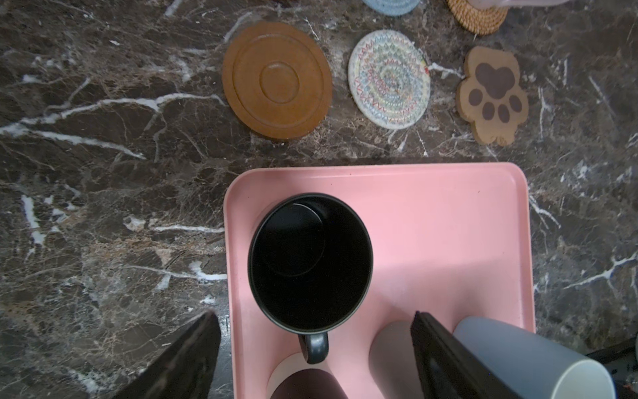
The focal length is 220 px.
how far in front of the tool tip is the woven round at (389,79), along the approach
(in centimetres) Answer in a sentence.
Moving straight along its axis, the tool tip reaches the level of the woven round at (389,79) after 22.6 cm.
Quick one: is the woven round at (389,79) leftward of the tool tip?
nope
In the wrist image, what vertical offset does the woven round at (389,79) have from the end effector's pointing axis? (in centimetres) Answer in a sentence.
Aligning the fingers with the woven round at (389,79), as seen in the wrist camera, takes a vertical move of 8.7 cm up.
